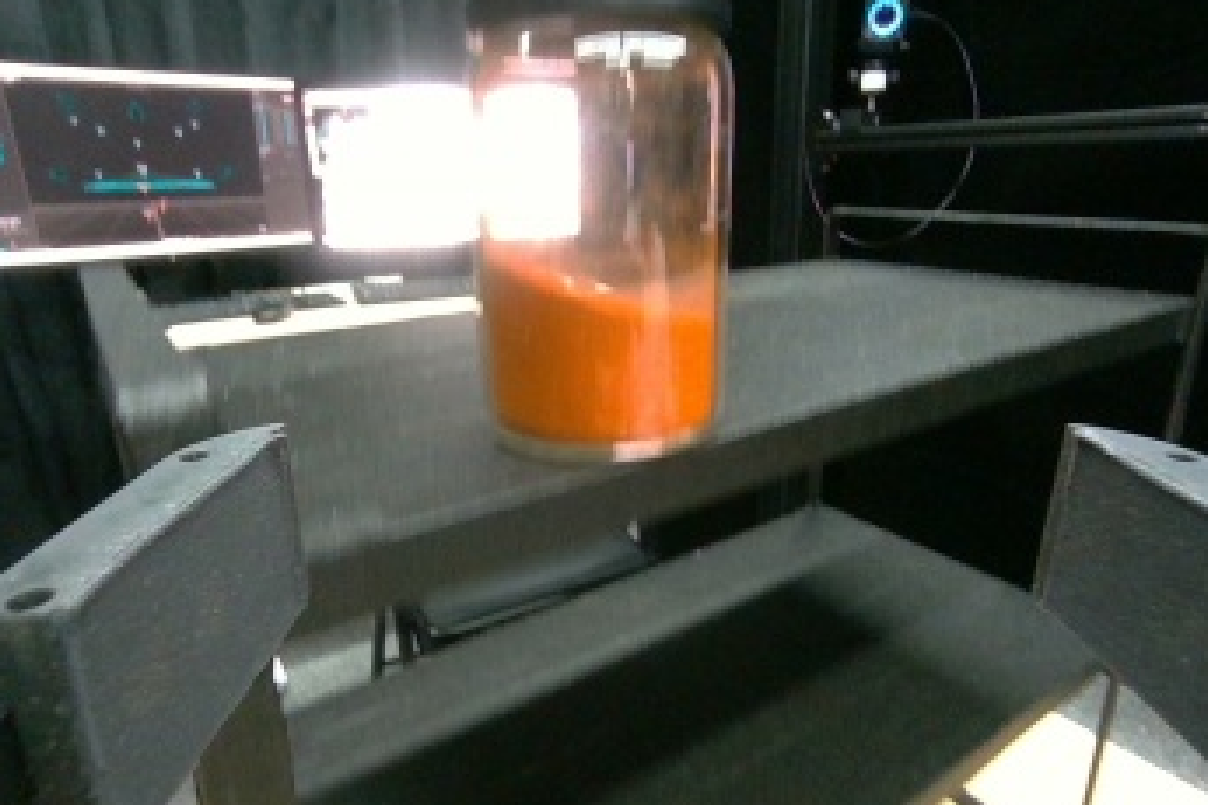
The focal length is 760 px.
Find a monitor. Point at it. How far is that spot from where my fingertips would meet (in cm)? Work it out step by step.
Where the fingertips would meet: at (656, 461), depth ≈ 11.4 cm
Monitor: at (124, 162), depth ≈ 167.3 cm
Ahead = object depth - fingertip depth = 167.3 - 11.4 = 155.9 cm
Right of the fingertips ≈ -104.6 cm
Down from the fingertips ≈ -55.9 cm
Total distance = sqrt(ahead^2 + right^2 + down^2) = sqrt(155.9^2 + (-104.6)^2 + (-55.9)^2) = 195.9 cm
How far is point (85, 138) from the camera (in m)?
1.620
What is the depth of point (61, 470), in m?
1.937
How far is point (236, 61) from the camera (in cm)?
193.3
